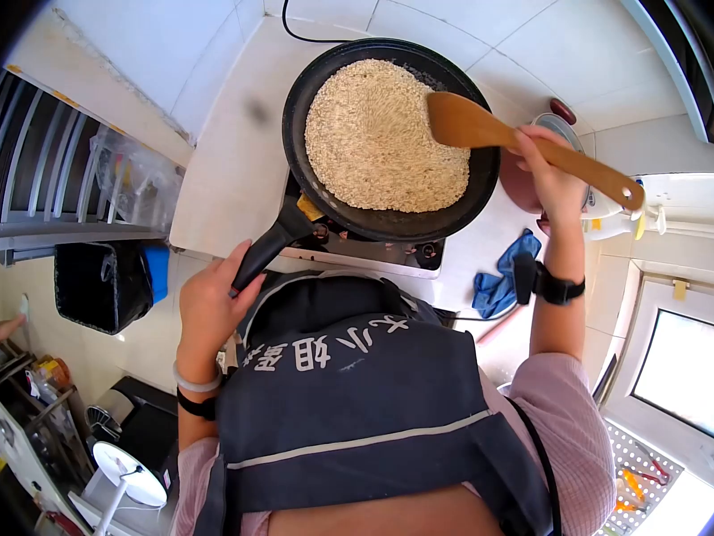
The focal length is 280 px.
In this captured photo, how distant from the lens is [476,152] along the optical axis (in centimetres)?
40.6

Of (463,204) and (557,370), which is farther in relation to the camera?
(463,204)

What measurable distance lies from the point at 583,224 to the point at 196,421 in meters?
0.944

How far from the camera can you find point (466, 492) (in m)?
0.123

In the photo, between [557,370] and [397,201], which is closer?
[557,370]

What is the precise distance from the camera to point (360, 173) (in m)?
0.404

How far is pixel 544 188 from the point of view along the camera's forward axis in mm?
228

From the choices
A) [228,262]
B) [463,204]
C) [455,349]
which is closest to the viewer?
[455,349]

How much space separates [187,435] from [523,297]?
19.72 inches

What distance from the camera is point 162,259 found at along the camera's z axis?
109.9cm

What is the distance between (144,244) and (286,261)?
2.859 ft

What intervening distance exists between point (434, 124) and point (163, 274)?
135.1 centimetres

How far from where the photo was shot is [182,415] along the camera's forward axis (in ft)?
0.903

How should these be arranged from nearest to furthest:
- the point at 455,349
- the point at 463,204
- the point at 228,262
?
the point at 455,349 → the point at 228,262 → the point at 463,204

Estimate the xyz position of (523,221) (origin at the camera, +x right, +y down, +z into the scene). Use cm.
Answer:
(41.8, -11.9, 59.2)

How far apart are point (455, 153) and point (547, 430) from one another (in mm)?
416

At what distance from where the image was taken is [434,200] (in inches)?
16.47

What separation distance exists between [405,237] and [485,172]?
0.179 meters

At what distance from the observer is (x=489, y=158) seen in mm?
384

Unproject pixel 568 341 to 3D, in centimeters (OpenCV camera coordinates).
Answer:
(28.3, 9.7, 27.7)

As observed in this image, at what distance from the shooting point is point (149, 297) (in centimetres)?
96.3

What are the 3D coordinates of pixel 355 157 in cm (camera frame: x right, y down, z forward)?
(-0.4, -17.0, 40.1)
